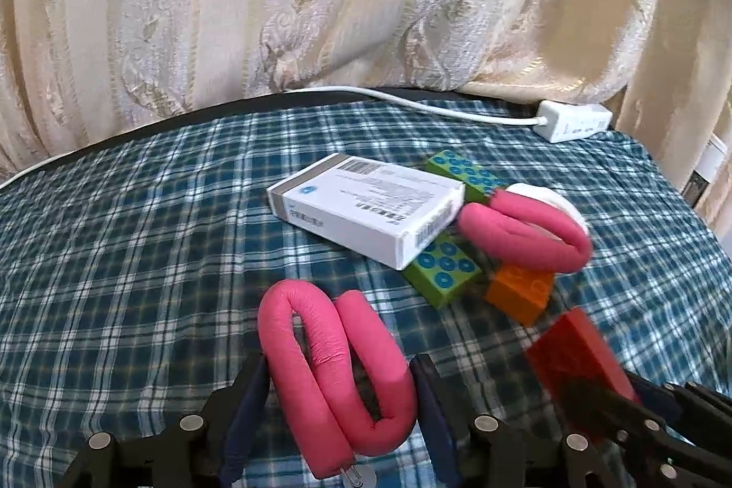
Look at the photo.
The real-world width of the bent pink foam curler seen at column 329, row 419 is close to 44 mm.
In the comparison between the bent pink foam curler seen at column 329, row 419 and the orange brick seen at column 519, row 292, the closer to the camera is the bent pink foam curler.
Looking through the camera, the white box seen at column 384, row 211 is about 152 mm away.
